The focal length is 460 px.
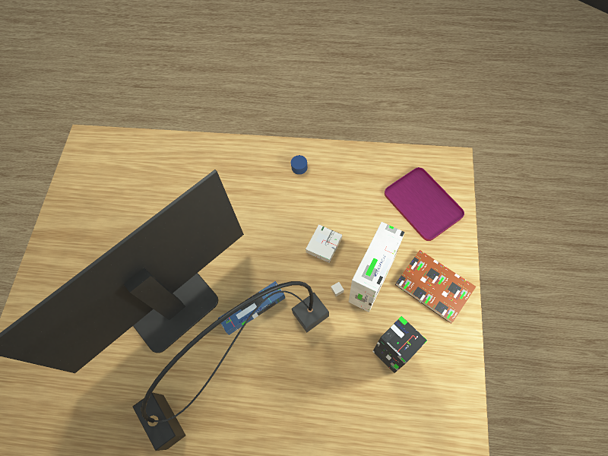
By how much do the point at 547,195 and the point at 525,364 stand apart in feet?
2.742

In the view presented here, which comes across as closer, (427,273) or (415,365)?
(415,365)

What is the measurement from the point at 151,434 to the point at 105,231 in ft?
2.005

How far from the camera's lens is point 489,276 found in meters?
2.071

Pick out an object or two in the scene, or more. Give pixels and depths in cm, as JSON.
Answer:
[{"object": "box", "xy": [375, 266], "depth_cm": 106.6}, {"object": "tray", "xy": [424, 204], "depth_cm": 134.3}, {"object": "monitor", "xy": [125, 270], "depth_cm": 96.0}]

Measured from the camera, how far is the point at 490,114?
2.432 metres

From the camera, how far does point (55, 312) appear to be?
0.892m

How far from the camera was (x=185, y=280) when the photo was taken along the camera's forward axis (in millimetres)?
1193

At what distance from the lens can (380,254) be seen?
1078 millimetres

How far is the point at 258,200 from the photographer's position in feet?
4.519

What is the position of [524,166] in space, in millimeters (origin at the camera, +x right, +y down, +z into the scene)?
(1110, -312, 2295)

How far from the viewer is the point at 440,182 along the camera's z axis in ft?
4.508

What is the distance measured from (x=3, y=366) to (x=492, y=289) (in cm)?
184.7

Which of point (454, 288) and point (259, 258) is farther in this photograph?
point (259, 258)

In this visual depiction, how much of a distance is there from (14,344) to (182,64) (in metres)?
2.167

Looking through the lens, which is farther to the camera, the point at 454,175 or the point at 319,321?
the point at 454,175

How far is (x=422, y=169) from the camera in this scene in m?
1.383

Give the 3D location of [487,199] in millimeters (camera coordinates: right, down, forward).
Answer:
(899, -140, 2228)
